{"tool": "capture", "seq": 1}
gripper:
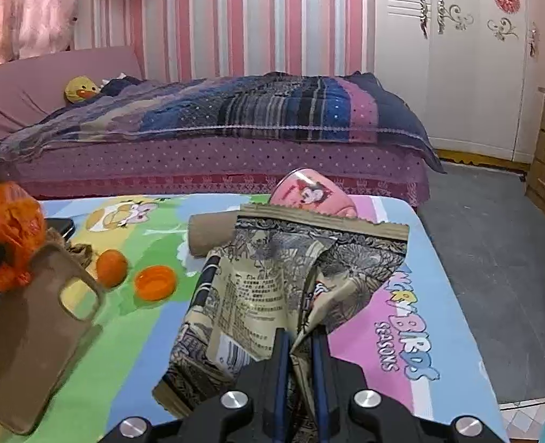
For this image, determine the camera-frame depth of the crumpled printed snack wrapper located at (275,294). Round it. approximately 13 cm
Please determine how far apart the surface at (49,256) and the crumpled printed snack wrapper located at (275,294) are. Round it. approximately 21 cm
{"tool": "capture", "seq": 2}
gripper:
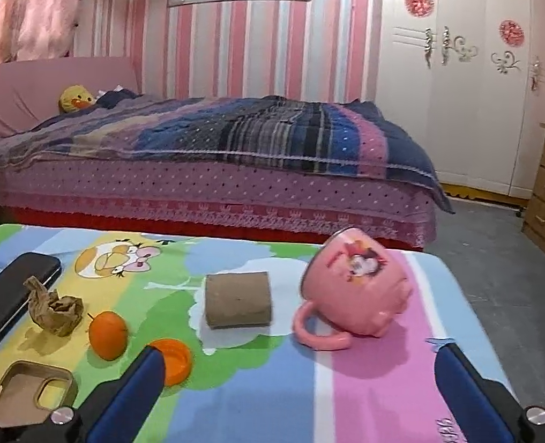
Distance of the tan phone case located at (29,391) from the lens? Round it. approximately 18 cm
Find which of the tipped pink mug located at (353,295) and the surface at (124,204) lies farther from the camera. the surface at (124,204)
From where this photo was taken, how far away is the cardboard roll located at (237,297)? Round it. approximately 26 cm
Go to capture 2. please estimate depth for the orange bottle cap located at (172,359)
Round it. approximately 23 cm
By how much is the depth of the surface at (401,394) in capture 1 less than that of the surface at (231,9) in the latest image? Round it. 235 cm
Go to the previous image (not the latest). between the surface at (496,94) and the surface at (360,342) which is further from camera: the surface at (496,94)
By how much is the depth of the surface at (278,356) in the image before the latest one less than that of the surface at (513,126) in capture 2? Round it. 185 cm
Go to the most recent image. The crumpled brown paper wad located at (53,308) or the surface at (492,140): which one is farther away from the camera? the surface at (492,140)
